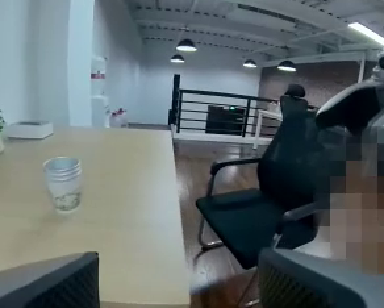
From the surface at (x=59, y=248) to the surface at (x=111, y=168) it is 34.1 centimeters.
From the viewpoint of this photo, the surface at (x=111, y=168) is 59.3 centimeters away.
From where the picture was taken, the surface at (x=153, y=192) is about 49.3 centimeters away.
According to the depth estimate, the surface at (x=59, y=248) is 27.5 centimeters from the camera.
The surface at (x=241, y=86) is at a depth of 538.3 centimeters.
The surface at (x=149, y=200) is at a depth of 46.0 centimeters.
